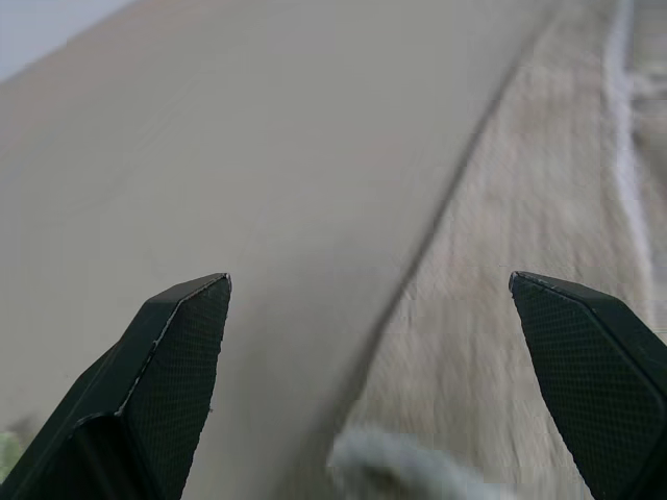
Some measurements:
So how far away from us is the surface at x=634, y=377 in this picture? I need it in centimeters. 6.1 cm
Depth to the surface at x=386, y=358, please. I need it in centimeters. 15.9 cm
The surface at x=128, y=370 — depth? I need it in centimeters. 6.2 cm
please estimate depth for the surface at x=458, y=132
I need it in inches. 9.1 in
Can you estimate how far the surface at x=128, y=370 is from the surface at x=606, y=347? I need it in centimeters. 7.7 cm
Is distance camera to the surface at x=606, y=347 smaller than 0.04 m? no
